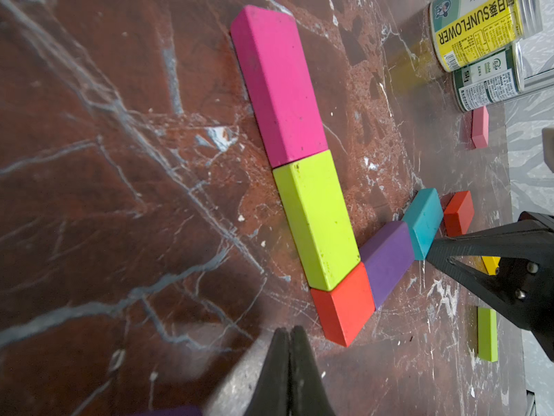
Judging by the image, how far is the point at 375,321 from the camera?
0.156m

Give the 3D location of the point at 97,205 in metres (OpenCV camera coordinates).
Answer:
(-0.054, -0.001, 0.074)

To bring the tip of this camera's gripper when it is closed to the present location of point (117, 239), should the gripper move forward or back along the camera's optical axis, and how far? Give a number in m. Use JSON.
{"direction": "back", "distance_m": 0.019}

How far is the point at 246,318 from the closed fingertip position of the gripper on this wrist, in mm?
20

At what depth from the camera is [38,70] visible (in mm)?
68

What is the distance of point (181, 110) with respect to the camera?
0.090 meters

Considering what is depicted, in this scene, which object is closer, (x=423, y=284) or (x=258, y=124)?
(x=258, y=124)

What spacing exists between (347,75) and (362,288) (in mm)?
130

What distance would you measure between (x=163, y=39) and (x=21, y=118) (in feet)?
0.163

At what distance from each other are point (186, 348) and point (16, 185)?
6.7 centimetres

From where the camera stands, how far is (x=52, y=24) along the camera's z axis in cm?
7.1

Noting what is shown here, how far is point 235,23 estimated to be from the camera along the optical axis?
0.323ft

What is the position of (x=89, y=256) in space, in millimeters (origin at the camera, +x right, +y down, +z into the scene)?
(-55, 13, 72)

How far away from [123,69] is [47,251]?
5.7 centimetres

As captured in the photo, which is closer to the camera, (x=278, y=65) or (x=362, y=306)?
(x=278, y=65)

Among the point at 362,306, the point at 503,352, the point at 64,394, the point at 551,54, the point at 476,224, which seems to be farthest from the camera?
the point at 551,54

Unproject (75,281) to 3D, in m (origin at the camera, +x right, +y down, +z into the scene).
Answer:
(-0.057, 0.020, 0.069)

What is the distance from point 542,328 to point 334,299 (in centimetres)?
16.8

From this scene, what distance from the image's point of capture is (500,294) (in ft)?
0.570

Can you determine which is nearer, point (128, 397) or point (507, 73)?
point (128, 397)

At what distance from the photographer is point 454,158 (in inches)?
11.31

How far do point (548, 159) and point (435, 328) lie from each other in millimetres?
159

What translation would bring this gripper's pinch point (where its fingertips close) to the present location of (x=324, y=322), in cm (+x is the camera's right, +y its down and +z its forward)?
(1.9, 0.6, 2.6)

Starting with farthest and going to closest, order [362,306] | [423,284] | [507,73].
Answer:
[507,73] → [423,284] → [362,306]

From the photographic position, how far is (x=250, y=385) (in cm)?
9.8

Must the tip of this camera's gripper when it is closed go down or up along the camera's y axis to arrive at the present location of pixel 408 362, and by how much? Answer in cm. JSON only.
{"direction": "down", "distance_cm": 6.5}

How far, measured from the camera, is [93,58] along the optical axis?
0.075 meters
